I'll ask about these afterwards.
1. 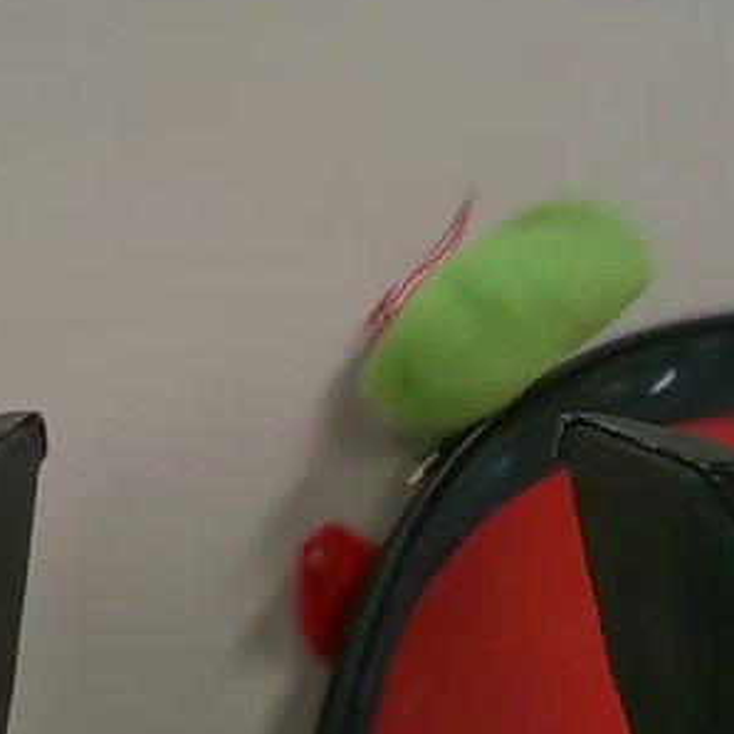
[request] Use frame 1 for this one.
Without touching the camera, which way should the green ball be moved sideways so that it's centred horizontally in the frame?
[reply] Left
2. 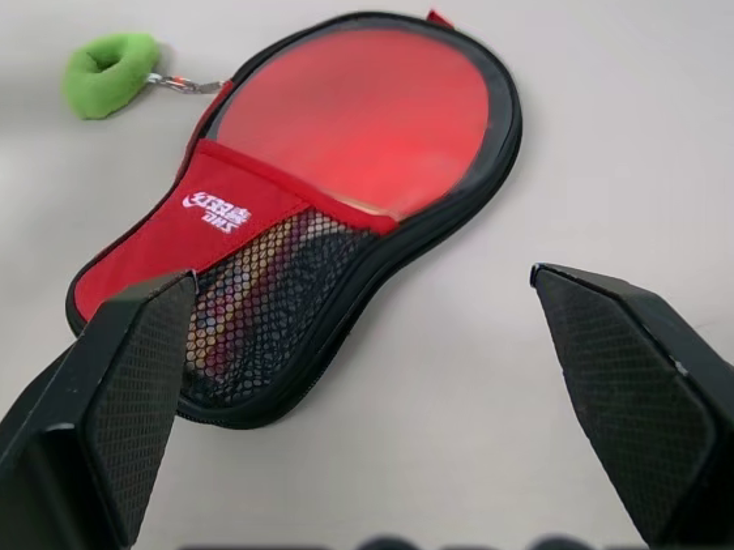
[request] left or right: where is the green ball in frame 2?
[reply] Left
